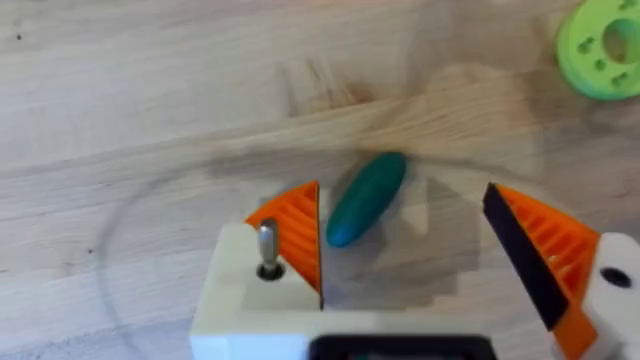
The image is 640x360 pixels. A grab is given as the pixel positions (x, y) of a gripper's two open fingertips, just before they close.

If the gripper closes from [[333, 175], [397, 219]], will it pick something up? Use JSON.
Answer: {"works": true}

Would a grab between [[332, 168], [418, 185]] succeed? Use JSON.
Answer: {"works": true}

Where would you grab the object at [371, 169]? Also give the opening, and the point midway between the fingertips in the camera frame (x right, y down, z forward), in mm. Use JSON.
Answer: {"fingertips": [[337, 177], [390, 219]], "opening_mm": 56, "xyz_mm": [38, 12, 297]}

